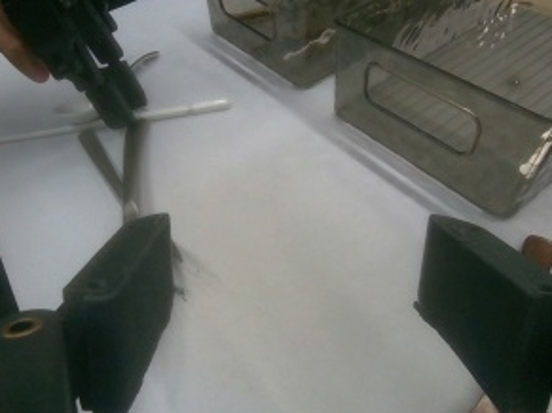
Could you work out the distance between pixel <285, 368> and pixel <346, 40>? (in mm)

206

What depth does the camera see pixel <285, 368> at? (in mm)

208

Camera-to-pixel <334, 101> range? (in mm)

320

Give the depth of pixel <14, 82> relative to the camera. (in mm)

403

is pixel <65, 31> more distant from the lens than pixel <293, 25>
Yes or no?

no

